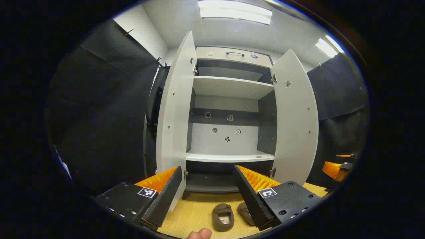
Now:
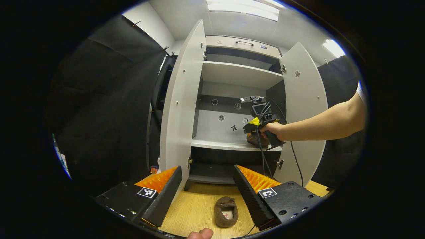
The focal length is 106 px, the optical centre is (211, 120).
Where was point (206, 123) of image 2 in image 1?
[200, 136]
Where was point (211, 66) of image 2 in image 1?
[202, 80]
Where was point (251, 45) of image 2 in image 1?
[242, 55]
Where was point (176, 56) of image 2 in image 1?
[168, 67]
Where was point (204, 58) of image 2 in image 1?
[195, 72]
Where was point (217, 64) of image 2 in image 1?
[207, 79]
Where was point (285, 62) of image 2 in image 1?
[276, 71]
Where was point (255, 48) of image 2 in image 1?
[246, 59]
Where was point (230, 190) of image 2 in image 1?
[226, 198]
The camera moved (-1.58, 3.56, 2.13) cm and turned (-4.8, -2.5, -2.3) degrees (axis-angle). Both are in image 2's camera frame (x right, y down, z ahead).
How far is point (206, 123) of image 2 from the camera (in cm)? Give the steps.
Match in image 1: (200, 136)
Lens distortion: small
Without the rotation = (200, 136) rotated by (4.8, 2.5, 2.3) degrees = (204, 127)
Parallax in y = 127 − 123 = 4 px, too small to triangulate
Depth ≈ 75.2 cm
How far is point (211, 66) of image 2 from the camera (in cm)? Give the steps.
Match in image 1: (202, 80)
Lens distortion: too large to triangulate
Depth ≈ 49.9 cm
